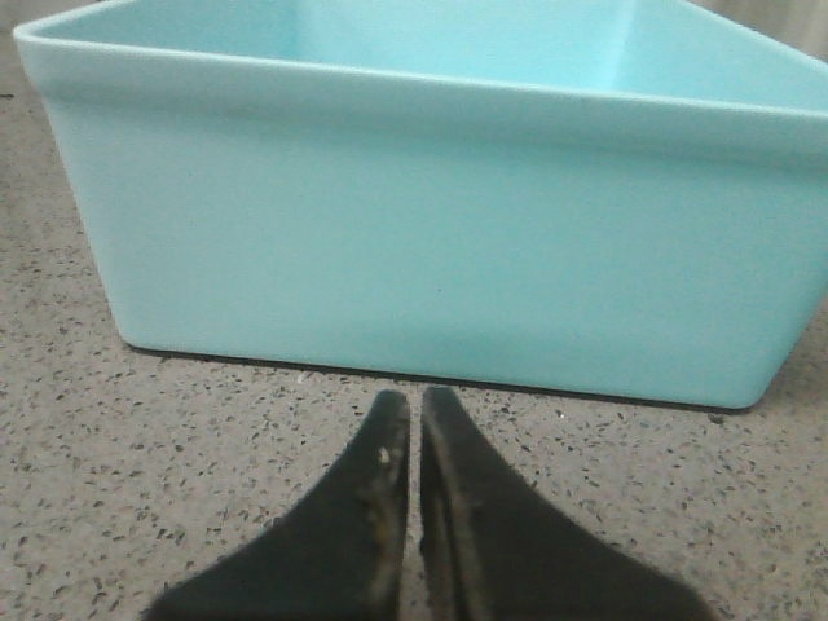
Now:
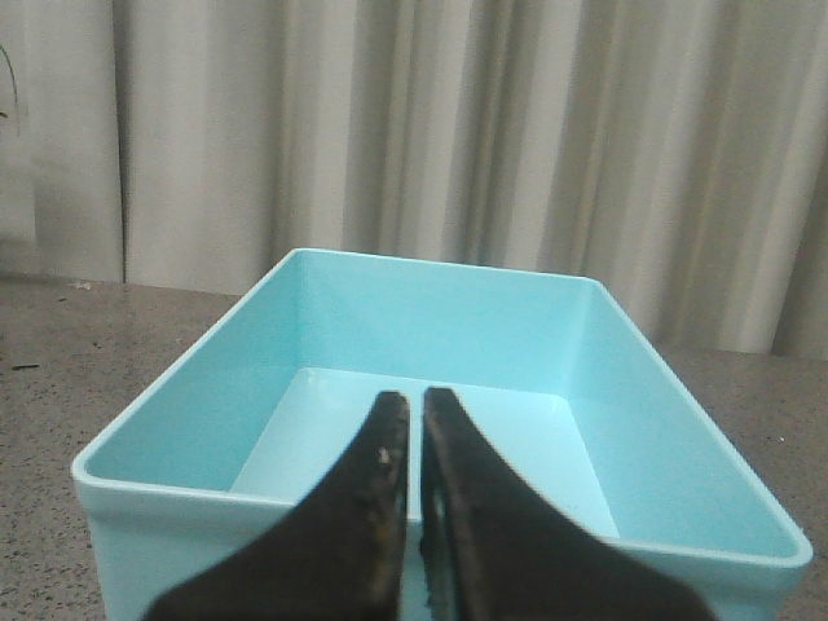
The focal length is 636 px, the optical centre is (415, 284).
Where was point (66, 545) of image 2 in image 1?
[54, 231]
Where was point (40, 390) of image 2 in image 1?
[18, 112]
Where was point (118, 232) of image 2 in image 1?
out of view
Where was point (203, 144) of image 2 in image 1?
out of view
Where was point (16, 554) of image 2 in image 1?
[0, 237]
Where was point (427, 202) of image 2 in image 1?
out of view
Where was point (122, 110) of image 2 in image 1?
out of view
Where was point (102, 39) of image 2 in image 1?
out of view
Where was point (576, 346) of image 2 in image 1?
[613, 61]
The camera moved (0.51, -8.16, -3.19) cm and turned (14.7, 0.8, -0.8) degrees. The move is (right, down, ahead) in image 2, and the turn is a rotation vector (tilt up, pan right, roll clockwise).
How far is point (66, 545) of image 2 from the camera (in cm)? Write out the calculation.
In image 1: (54, 231)
Lens distortion: small
With the camera's turn undone = (54, 231) rotated by (-14.7, -0.8, 0.8) degrees = (38, 390)
Shift in y = 390 - 545 = -155 px
Pixels from centre = 390 - 284 = 106 px
Depth = (focal length * move down - pixels from centre * move ahead) / shift = (636 * (-8.16) - 106 * (-3.19)) / (-155) = (-5189.76 - (-338.14)) / (-155) = -4851.62 / (-155) = 31.3 cm
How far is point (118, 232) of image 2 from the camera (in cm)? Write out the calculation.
In image 1: out of view, so can't triangulate
Depth by eye: about 68.1 cm
